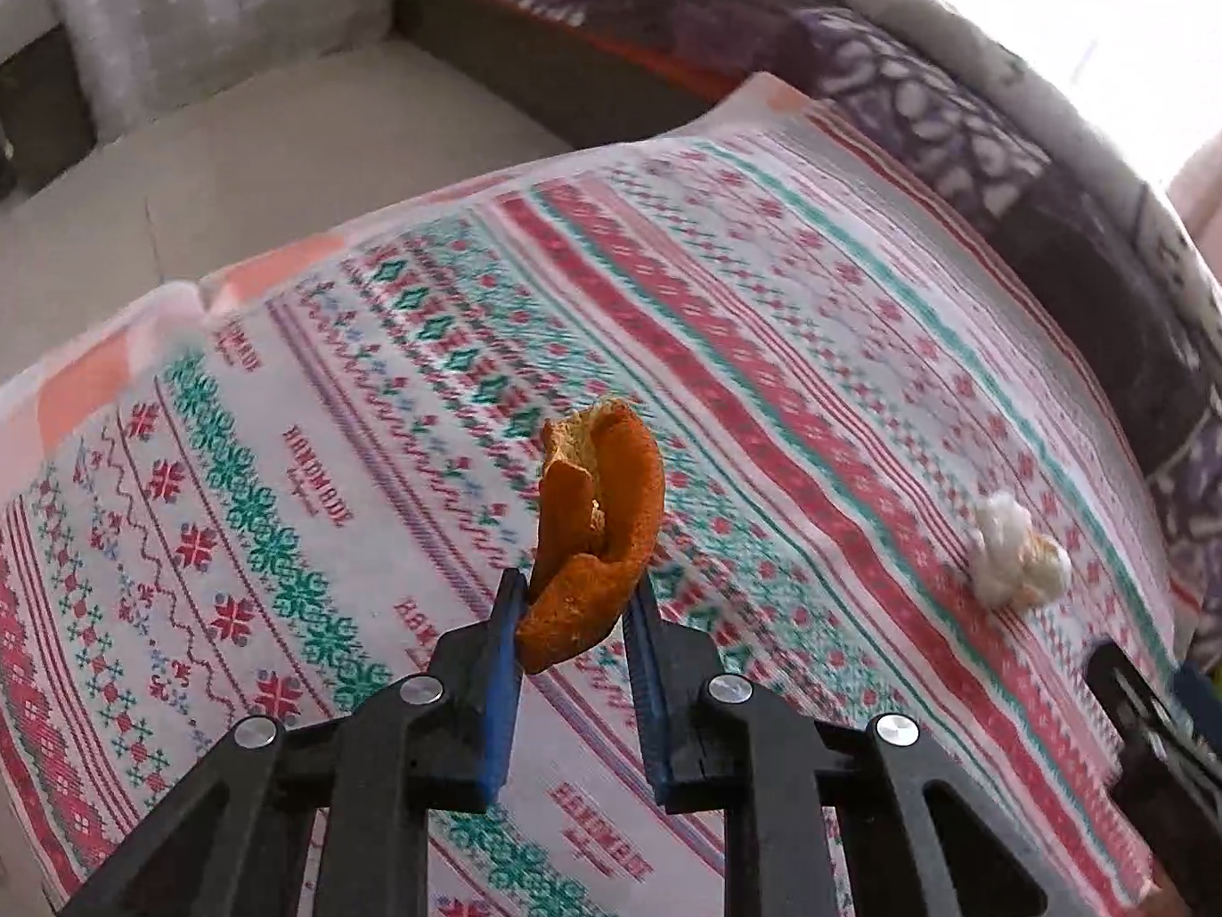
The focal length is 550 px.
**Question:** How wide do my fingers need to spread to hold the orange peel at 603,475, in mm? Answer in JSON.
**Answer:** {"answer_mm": 22}

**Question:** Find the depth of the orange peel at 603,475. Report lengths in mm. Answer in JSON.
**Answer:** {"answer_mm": 113}

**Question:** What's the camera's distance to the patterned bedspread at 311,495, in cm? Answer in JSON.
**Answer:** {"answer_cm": 16.1}

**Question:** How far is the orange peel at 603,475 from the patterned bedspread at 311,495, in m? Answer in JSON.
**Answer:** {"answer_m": 0.103}

